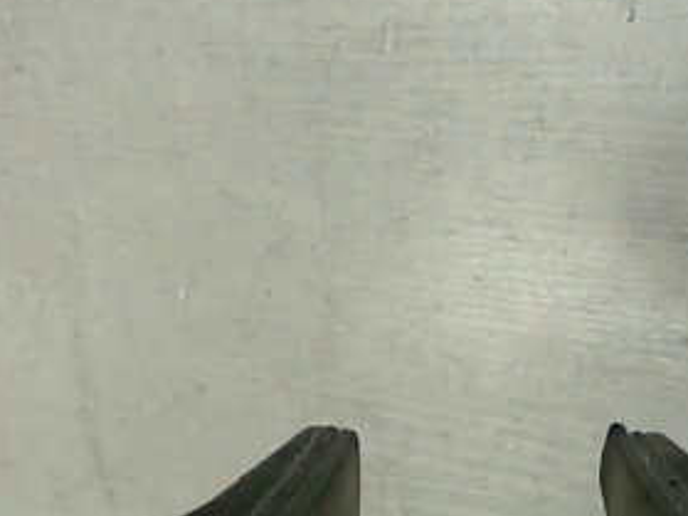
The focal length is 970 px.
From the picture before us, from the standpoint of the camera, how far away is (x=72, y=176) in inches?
10.88

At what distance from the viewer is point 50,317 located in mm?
296

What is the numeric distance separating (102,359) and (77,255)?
3.1 centimetres

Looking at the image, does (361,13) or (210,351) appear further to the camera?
(210,351)

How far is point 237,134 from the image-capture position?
245mm

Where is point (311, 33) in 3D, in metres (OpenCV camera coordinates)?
(-0.007, -0.051, 0.227)

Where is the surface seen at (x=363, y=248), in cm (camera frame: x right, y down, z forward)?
(0.5, -0.2, 23.5)

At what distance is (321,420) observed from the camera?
0.26 meters

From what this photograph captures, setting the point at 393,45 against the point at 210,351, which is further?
the point at 210,351

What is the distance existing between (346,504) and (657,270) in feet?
0.31

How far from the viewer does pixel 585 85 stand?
19.7 centimetres

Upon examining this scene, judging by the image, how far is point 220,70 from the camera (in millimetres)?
242

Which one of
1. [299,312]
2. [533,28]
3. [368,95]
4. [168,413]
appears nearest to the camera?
[533,28]

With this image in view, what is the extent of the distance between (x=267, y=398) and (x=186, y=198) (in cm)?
5.6

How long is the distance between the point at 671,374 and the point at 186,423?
0.14m

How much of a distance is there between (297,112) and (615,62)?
77 millimetres

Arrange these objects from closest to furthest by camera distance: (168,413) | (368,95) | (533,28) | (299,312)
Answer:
1. (533,28)
2. (368,95)
3. (299,312)
4. (168,413)

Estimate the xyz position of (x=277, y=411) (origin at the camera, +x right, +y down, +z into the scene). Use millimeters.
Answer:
(-17, 41, 262)

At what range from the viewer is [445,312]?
0.23 meters

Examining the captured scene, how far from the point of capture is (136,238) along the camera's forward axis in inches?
10.67

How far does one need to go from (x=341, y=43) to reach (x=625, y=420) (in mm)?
106

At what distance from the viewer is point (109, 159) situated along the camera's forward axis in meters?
0.27
